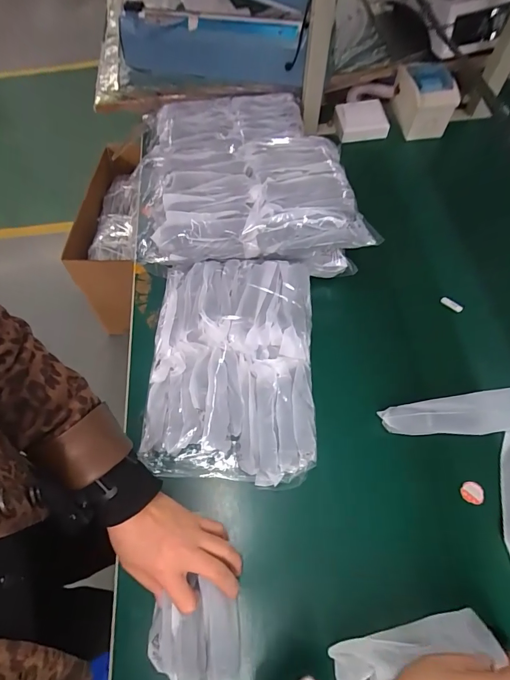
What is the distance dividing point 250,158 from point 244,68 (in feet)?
1.12

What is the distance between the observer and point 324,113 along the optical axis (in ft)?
2.65

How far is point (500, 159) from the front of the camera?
27.69 inches

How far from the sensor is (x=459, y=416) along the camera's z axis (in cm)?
47.9

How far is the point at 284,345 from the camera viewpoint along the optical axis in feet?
1.62

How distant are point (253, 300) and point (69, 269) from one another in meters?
0.84

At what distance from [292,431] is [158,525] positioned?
0.18m

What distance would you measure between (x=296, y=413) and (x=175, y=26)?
73.8cm

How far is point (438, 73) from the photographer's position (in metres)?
0.74

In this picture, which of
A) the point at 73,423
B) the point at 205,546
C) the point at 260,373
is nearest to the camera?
the point at 73,423

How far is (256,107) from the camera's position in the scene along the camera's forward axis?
0.73 meters

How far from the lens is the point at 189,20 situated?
709 millimetres

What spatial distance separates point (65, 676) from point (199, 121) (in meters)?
0.80

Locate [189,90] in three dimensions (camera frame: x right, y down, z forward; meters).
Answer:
(-0.135, -0.488, 0.772)

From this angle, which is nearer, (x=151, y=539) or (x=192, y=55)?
(x=151, y=539)

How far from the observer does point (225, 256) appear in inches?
21.51

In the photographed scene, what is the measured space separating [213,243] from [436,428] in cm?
36.7

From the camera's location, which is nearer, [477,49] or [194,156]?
[194,156]

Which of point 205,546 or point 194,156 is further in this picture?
point 194,156

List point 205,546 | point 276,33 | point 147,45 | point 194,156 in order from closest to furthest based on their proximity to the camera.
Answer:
point 205,546 → point 194,156 → point 276,33 → point 147,45

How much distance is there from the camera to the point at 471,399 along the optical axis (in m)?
0.49

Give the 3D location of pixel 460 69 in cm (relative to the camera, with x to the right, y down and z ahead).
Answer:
(37.8, -50.3, 79.1)

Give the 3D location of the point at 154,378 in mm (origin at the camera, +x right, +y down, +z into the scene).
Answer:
(-131, 51, 474)
